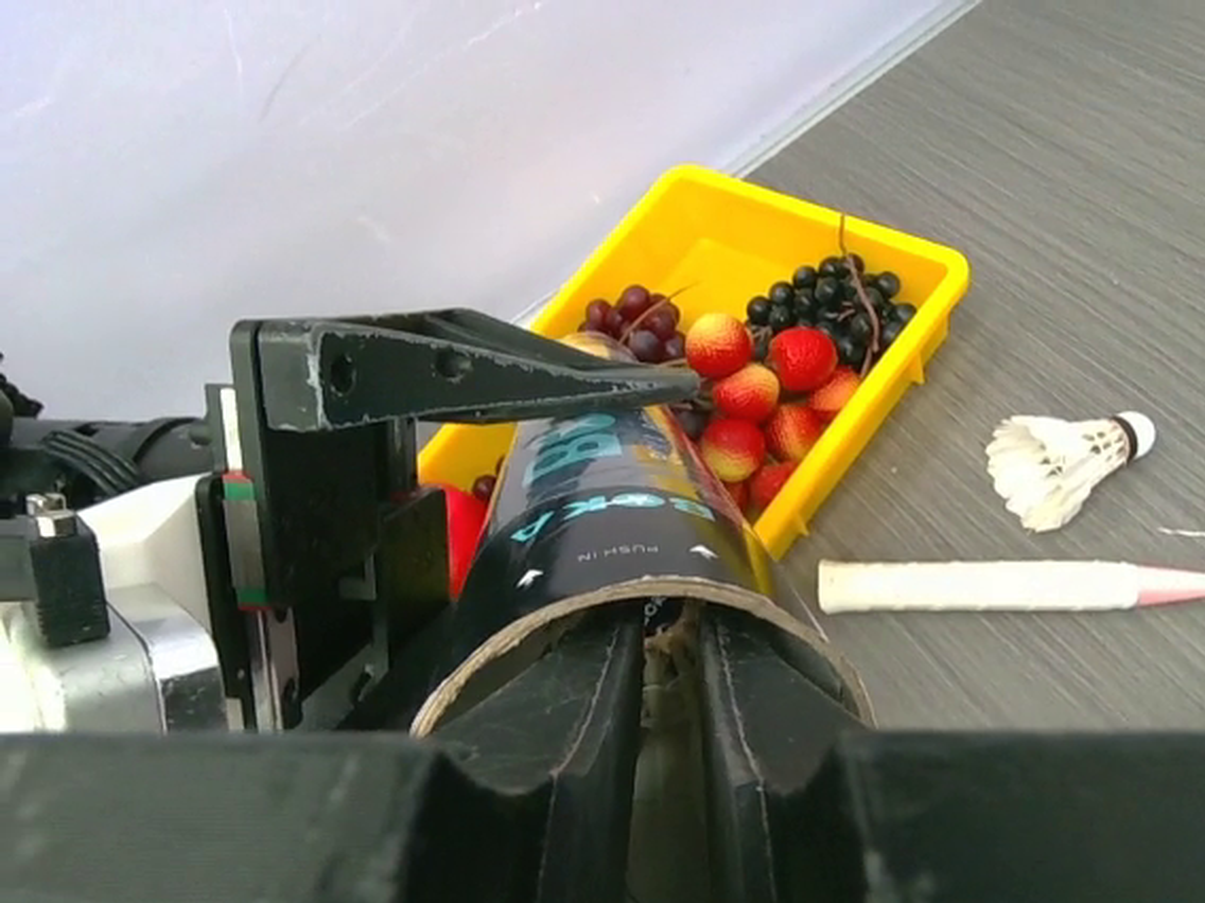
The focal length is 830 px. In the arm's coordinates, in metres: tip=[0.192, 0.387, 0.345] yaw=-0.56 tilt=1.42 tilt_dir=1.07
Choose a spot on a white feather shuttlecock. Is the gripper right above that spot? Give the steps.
White feather shuttlecock: at (1049, 461)
Spot straight below the gripper: (666, 608)
Error right in the image ≈ 0.111 m
Error up in the image ≈ 0.181 m
Image right, in the arm's axes = (cos(yaw), sin(yaw)) = (cos(-0.56), sin(-0.56)) = (0.847, -0.531)
Image up, in the arm's axes = (-sin(yaw), cos(yaw)) = (0.531, 0.847)
Move = error right · image right + error up · image up = 0.111 · (0.847, -0.531) + 0.181 · (0.531, 0.847) = (0.190, 0.094) m
Target = tip + move = (0.192, 0.387) + (0.190, 0.094) = (0.382, 0.481) m
Length of the move = √(0.190² + 0.094²) = 0.212 m
Lined up (within 0.02 m)? 0.212 ≥ 0.02, so no
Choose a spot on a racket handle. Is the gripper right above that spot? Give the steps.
Racket handle: at (851, 583)
Spot straight below the gripper: (666, 608)
Error right in the image ≈ -0.001 m
Error up in the image ≈ 0.139 m
Image right, in the arm's axes = (cos(yaw), sin(yaw)) = (cos(-0.56), sin(-0.56)) = (0.847, -0.531)
Image up, in the arm's axes = (-sin(yaw), cos(yaw)) = (0.531, 0.847)
Move = error right · image right + error up · image up = -0.001 · (0.847, -0.531) + 0.139 · (0.531, 0.847) = (0.073, 0.118) m
Target = tip + move = (0.192, 0.387) + (0.073, 0.118) = (0.265, 0.505) m
Length of the move = √(0.073² + 0.118²) = 0.139 m
Lined up (within 0.02 m)? 0.139 ≥ 0.02, so no
